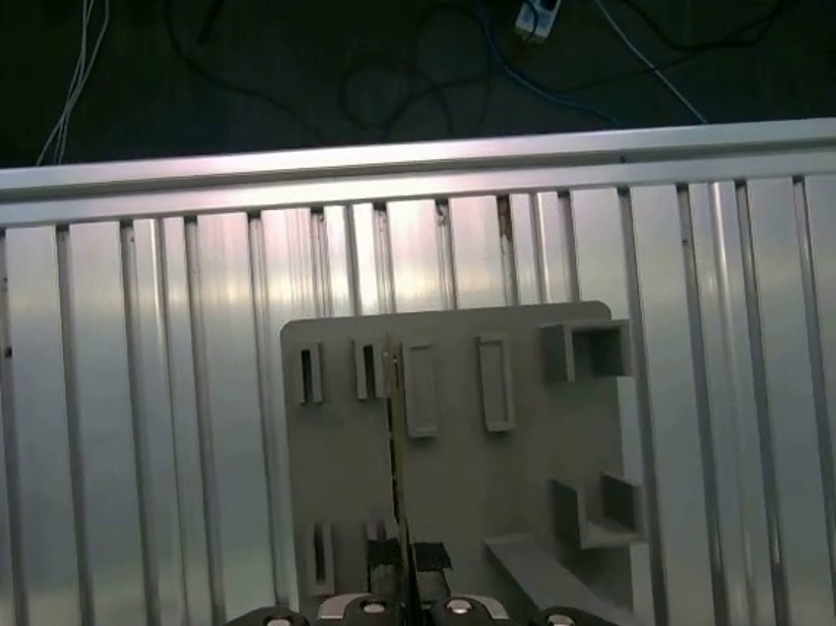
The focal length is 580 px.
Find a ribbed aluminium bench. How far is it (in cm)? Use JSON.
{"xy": [123, 469], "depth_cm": 35.4}
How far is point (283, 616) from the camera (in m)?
0.11
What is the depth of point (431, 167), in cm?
37.2
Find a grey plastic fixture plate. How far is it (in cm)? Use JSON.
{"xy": [515, 474], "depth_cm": 35.5}
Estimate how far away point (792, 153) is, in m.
0.38
